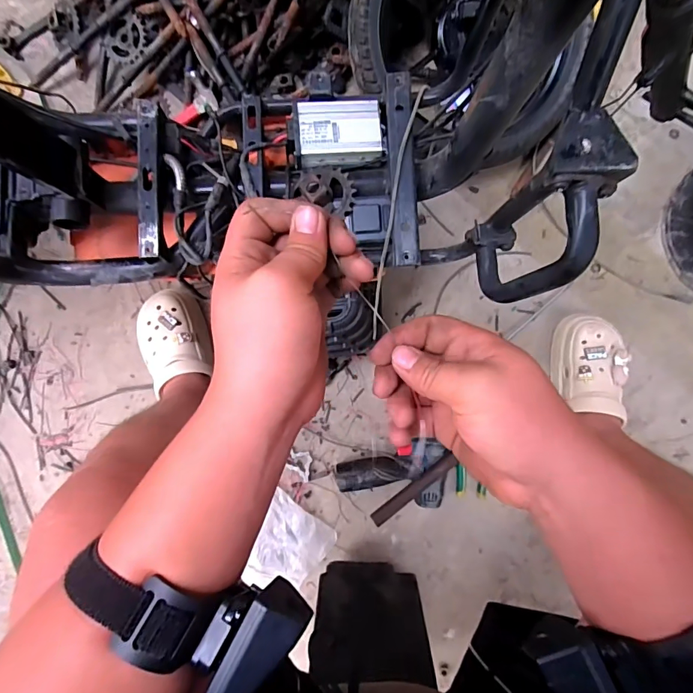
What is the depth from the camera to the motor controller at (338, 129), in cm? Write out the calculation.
Edge pixels: (295, 133), (382, 133)
Physical size parallel to the image plane: about 10.6 cm
Size in the image = 382 - 295 = 87 px
Focal length: about 430 px
Distance from the camera = focal length * physical size / size in the image = 430 * 10.6 / 87 = 52.4 cm
